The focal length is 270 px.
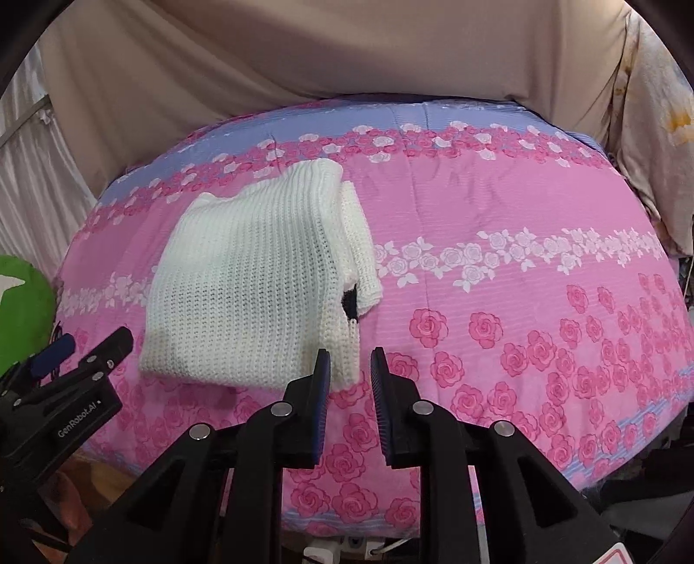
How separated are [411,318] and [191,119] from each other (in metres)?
0.810

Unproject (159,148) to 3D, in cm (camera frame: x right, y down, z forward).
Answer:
(-60.0, -45.9, 60.6)

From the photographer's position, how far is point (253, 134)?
1.635ft

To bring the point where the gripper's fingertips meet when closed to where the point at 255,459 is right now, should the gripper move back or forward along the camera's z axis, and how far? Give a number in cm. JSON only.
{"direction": "back", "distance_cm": 7.2}

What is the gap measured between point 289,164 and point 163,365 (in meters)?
0.360

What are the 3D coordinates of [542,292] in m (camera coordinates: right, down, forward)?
(0.215, 0.000, 0.243)

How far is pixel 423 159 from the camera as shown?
1.244 ft

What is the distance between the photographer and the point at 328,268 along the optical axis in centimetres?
19.4

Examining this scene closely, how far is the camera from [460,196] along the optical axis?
32.5 centimetres

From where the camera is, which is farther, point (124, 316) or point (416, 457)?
point (124, 316)

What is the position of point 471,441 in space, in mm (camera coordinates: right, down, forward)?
(38, 47, 68)

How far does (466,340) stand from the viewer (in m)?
0.232

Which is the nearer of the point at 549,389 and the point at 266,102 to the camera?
the point at 549,389

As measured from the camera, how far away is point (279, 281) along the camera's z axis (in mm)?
207

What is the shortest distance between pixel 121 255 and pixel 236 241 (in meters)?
0.333

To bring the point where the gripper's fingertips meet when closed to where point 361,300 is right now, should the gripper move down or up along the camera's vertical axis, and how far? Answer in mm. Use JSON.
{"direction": "up", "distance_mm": 29}

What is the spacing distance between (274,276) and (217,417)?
0.149 m

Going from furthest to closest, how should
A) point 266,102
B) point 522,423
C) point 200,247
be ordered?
point 266,102 → point 200,247 → point 522,423

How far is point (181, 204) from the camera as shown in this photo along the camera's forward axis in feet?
1.316

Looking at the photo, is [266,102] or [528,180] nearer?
[528,180]

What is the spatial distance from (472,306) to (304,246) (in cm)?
17.0

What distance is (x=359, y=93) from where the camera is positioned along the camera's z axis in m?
0.553

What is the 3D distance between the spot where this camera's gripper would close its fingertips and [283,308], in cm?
9.1

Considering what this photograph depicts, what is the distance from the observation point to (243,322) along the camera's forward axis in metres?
0.205

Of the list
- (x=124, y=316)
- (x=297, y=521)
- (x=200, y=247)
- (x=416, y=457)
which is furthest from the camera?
(x=124, y=316)

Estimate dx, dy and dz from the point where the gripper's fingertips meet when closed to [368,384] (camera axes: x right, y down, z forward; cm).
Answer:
(1.7, 4.3, 9.4)

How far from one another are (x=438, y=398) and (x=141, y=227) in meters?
0.525
